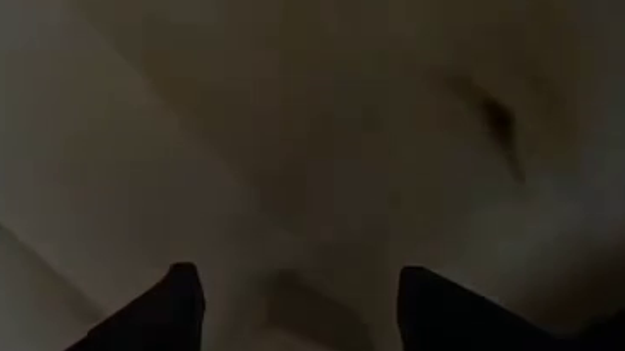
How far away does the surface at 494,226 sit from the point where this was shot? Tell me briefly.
Depth: 11.9 cm.
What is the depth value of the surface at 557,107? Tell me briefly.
Estimated at 10.9 cm.
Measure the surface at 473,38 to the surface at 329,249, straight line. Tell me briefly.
Roughly 5.0 cm.
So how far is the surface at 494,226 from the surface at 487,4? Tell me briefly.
Estimated: 4.5 cm.
